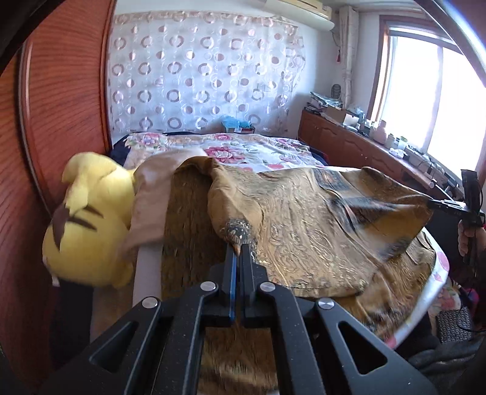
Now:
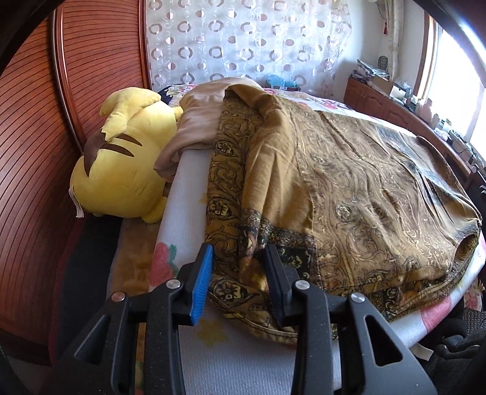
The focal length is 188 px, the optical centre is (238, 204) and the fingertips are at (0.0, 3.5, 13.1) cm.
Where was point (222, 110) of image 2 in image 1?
[171, 194]
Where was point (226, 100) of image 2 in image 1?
[175, 178]
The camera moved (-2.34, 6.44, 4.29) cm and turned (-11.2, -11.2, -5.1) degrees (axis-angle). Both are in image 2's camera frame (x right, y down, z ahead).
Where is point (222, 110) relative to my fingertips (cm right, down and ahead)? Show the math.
Same point in image 1: (171, 194)
Lens distortion: too large to triangulate
Depth ≈ 22.4 cm
Right of the camera ≈ -2.1 cm
Down from the camera ≈ -12.4 cm
From the fingertips = (right, down, depth) − fingertips = (-2.1, -12.4, 22.4) − (0.0, 3.5, 13.1) = (-2.1, -15.9, 9.3) cm
Between the fingers? no
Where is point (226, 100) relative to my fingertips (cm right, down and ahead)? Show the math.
Same point in image 1: (175, 178)
Lens distortion: too large to triangulate
Depth ≈ 24.4 cm
Right of the camera ≈ -1.7 cm
Down from the camera ≈ -15.3 cm
From the fingertips = (right, down, depth) − fingertips = (-1.7, -15.3, 24.4) − (0.0, 3.5, 13.1) = (-1.7, -18.8, 11.3) cm
Between the fingers? no
